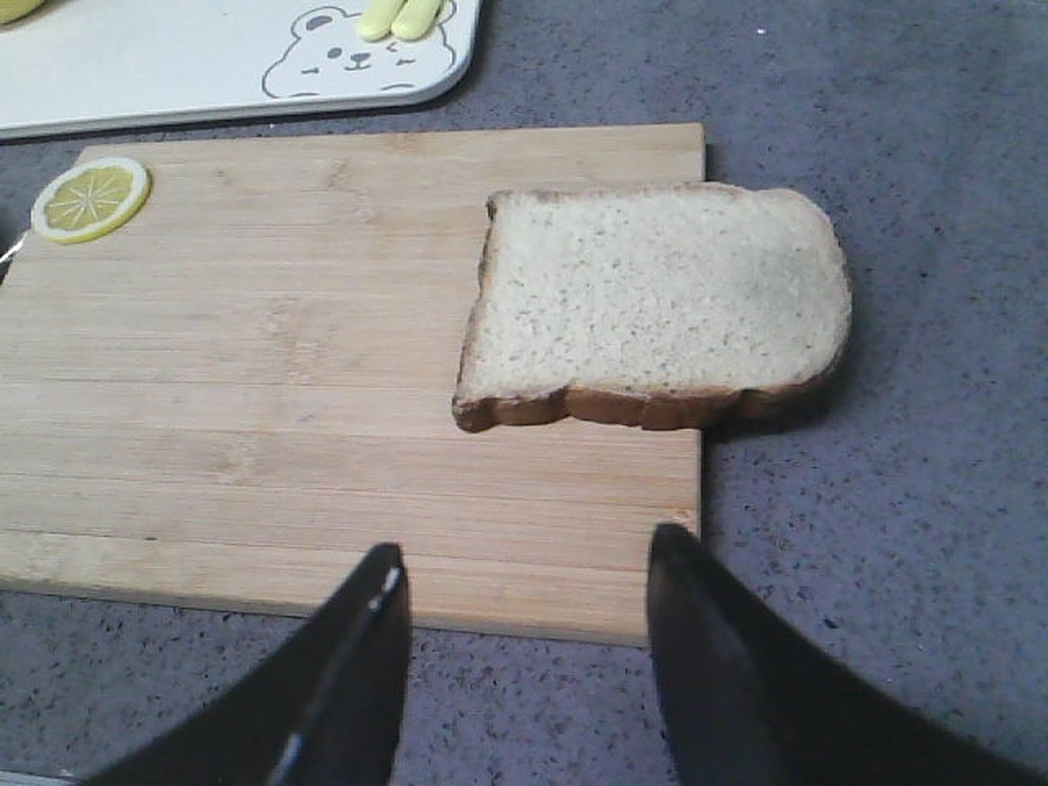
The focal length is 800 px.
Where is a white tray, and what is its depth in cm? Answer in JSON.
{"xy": [85, 64], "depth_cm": 49.6}
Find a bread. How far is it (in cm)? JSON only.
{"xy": [678, 303], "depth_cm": 29.0}
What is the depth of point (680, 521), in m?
0.260
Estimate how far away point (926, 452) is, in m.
0.278
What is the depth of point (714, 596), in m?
0.091
